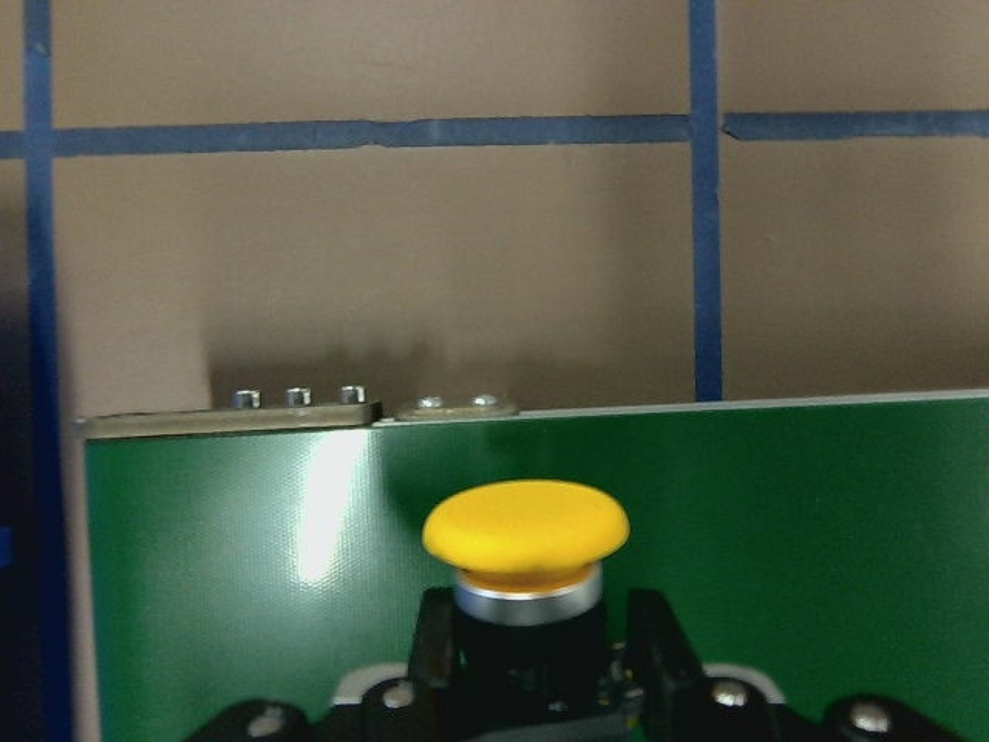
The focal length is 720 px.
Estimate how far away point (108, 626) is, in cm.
19.0
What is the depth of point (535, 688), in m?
0.122
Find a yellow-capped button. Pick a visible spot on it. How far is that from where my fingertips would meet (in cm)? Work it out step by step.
Where the fingertips would meet: pixel (554, 631), depth ≈ 16.0 cm
Yellow-capped button: pixel (523, 534), depth ≈ 13.4 cm
Ahead = object depth - fingertip depth = 13.4 - 16.0 = -2.6 cm
Right of the fingertips ≈ -0.8 cm
Down from the fingertips ≈ -2.8 cm
Straight-line distance = √(ahead² + right² + down²) = √((-2.6)² + (-0.8)² + (-2.8)²) = 3.9 cm
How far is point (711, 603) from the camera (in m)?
0.195
